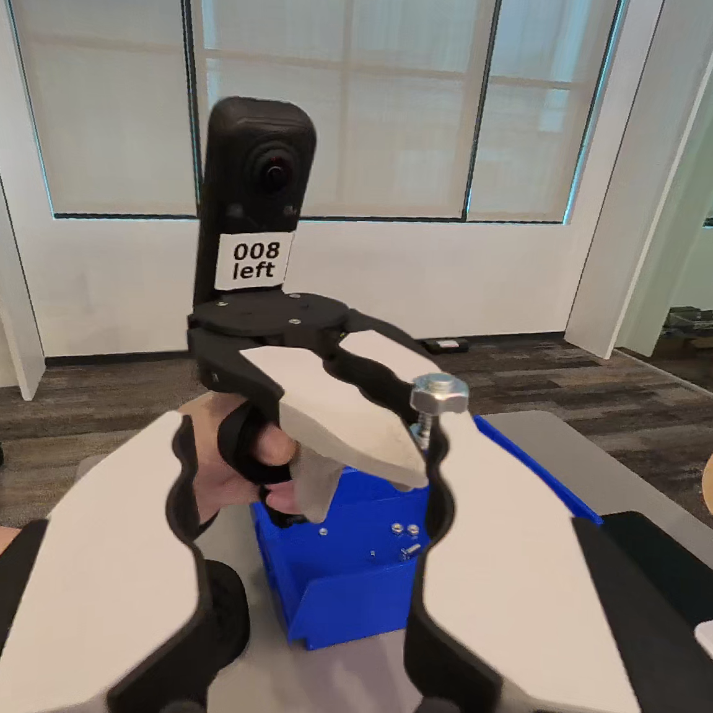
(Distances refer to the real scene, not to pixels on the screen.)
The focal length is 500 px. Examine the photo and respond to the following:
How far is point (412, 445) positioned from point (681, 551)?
58.6 centimetres

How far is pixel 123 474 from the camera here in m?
0.096

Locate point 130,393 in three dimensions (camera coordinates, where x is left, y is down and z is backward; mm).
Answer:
(1160, 208, -2442)

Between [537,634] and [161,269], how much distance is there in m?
2.893

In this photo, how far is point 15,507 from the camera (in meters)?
1.559

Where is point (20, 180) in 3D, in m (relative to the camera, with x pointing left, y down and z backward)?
(1.577, -0.782, -2.364)

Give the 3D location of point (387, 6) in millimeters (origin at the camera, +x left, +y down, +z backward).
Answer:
(-118, -1637, -2781)

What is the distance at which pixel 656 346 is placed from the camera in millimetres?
3699

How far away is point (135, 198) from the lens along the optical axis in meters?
2.634

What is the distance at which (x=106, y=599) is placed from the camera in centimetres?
6.7

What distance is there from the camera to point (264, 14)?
8.551 feet

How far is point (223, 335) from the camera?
0.216 metres

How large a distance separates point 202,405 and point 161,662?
0.196 metres

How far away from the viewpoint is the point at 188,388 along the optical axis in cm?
253.2

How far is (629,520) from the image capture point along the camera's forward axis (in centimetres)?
62.3
